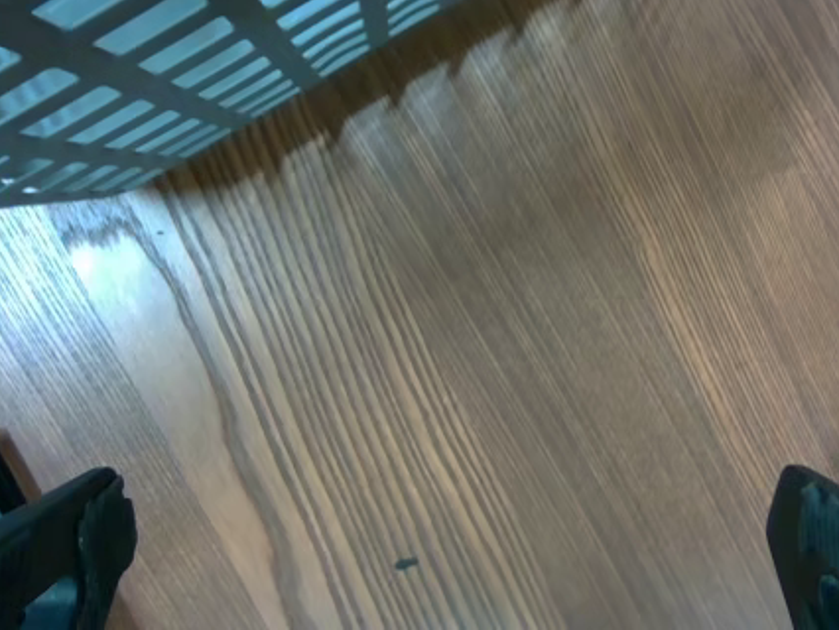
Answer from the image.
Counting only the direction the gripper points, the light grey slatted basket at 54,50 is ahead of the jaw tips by 7 cm.
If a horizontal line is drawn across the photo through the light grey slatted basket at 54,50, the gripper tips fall below it.
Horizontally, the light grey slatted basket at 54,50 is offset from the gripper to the left.
